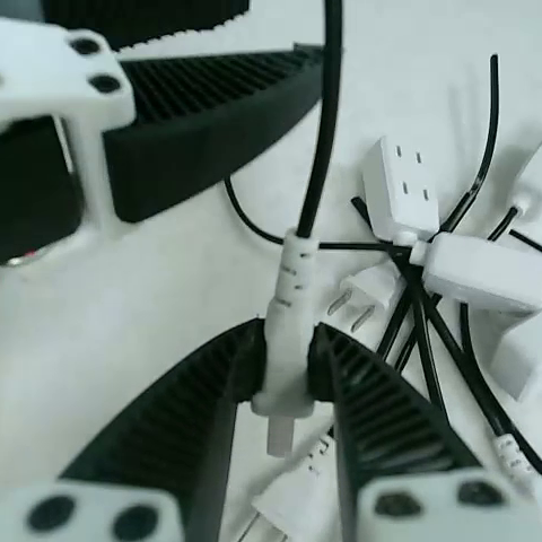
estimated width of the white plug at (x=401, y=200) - 31 mm
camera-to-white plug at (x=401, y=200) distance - 228 mm
